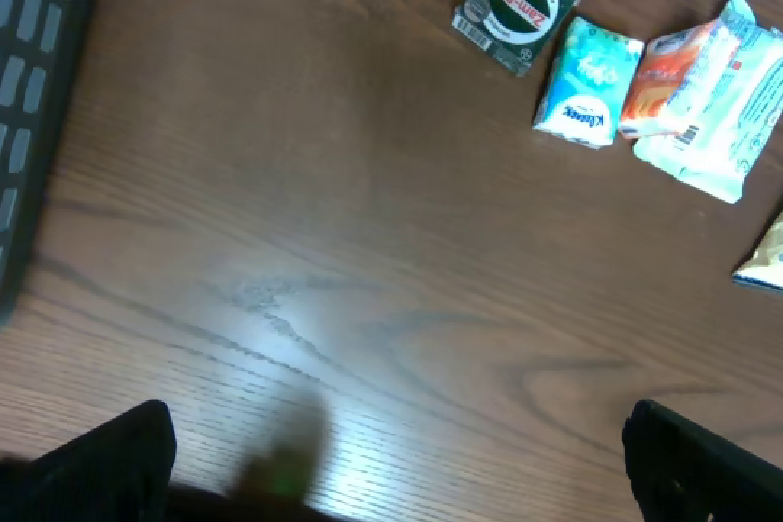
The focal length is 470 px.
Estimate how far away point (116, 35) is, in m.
0.315
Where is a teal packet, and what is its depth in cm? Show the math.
Location: (596, 64)
Edges: (570, 139), (608, 31)
Span in pixels = sqrt((608 - 570)**2 + (139 - 31)**2) = 114 px
Physical span ~ 7.5 cm
Distance = focal length * physical span / span in pixels = 470 * 7.5 / 114 = 30.9 cm
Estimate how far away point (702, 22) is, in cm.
35.1
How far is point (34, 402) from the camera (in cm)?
33.5
